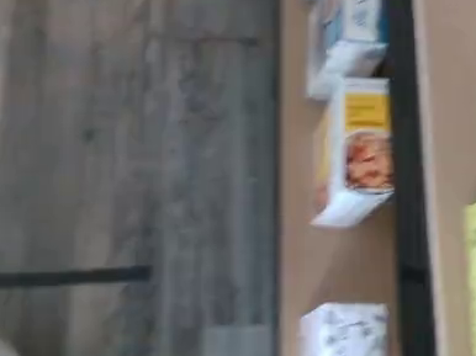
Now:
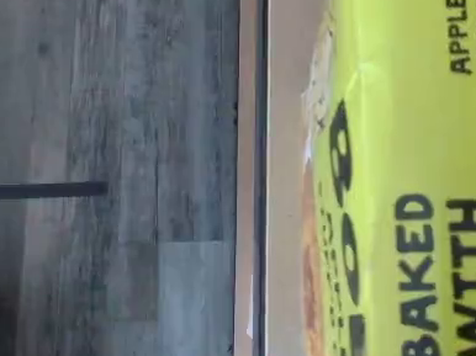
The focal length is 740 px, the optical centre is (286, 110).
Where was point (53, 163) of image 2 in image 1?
[98, 247]
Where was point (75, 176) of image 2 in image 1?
[119, 261]
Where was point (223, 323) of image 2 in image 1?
out of view
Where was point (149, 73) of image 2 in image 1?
[192, 158]
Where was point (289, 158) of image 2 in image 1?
[455, 270]
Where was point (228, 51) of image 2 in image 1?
[267, 136]
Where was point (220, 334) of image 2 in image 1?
out of view
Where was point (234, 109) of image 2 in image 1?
[273, 191]
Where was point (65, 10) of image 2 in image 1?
[111, 97]
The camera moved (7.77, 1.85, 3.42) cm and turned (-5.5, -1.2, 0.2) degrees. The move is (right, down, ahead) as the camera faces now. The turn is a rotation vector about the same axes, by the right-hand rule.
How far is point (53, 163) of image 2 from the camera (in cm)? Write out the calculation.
In image 1: (98, 247)
Lens distortion: small
With the camera's turn undone = (98, 247) rotated by (5.5, 1.2, -0.2) degrees = (117, 175)
Disparity in x = 117 - 53 = 64 px
Pixels from centre = 117 - 286 = -169 px
Depth = (focal length * move right - pixels from centre * move ahead) / disparity = (740 * 7.77 - (-169) * 3.42) / 64 = (5749.8 - (-577.98)) / 64 = 6327.78 / 64 = 98.9 cm
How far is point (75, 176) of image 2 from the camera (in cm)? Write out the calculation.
In image 1: (119, 261)
Lens distortion: small
With the camera's turn undone = (119, 261) rotated by (5.5, 1.2, -0.2) degrees = (138, 188)
Disparity in x = 138 - 75 = 63 px
Pixels from centre = 138 - 286 = -148 px
Depth = (focal length * move right - pixels from centre * move ahead) / disparity = (740 * 7.77 - (-148) * 3.42) / 63 = (5749.8 - (-506.16)) / 63 = 6255.96 / 63 = 99.3 cm
